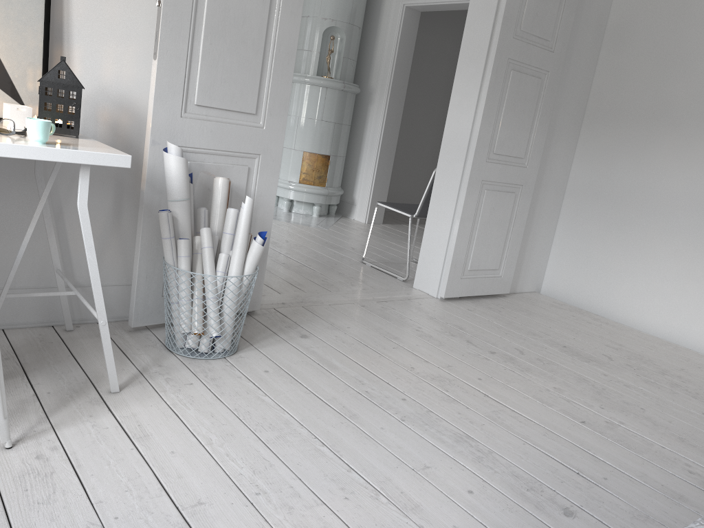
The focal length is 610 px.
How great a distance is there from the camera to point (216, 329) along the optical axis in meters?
2.35

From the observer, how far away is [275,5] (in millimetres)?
2566

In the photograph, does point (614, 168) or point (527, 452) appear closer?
point (527, 452)

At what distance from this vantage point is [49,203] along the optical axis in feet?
7.56

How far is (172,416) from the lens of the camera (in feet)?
6.26

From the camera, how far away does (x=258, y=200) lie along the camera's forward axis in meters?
2.78

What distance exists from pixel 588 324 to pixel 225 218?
2.49 meters

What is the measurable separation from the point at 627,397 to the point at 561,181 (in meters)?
2.00

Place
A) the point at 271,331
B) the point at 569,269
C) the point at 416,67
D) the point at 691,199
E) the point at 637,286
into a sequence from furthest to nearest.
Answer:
the point at 416,67
the point at 569,269
the point at 637,286
the point at 691,199
the point at 271,331

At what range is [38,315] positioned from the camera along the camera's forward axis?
2394 mm

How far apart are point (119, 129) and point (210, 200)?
45 centimetres

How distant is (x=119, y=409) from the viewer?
189cm

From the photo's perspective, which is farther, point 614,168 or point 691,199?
point 614,168

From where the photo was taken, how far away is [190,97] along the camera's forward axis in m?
2.40

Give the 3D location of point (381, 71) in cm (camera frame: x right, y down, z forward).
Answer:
(29, -189, 606)

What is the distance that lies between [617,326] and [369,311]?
1713mm

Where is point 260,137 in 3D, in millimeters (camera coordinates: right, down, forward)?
(-402, -547, 2691)

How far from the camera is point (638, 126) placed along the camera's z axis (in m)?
3.98

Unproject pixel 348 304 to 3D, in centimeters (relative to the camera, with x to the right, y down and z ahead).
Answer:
(-2, 24, 339)

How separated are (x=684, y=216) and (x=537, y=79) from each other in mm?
1245

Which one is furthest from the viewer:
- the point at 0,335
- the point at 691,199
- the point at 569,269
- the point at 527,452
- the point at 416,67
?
the point at 416,67

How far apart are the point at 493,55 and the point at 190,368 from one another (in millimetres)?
2433

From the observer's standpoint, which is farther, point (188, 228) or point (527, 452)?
point (188, 228)
